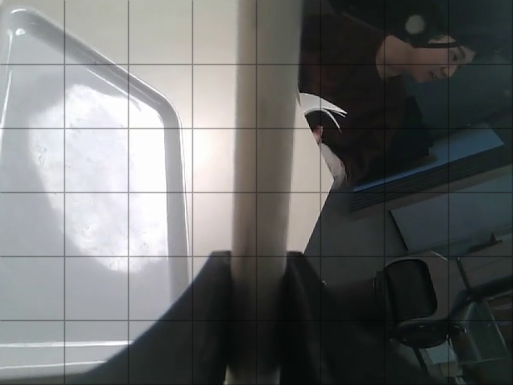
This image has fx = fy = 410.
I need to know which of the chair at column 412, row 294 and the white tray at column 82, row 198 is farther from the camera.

The chair

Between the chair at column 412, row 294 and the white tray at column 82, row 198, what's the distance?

14.5 inches

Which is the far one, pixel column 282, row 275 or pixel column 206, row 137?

Pixel column 206, row 137

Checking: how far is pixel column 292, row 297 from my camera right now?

3.6 inches

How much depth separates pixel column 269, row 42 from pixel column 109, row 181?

10.4 inches

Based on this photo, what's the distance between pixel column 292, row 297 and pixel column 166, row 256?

11.5 inches

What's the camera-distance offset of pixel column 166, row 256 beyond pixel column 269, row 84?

11.4 inches

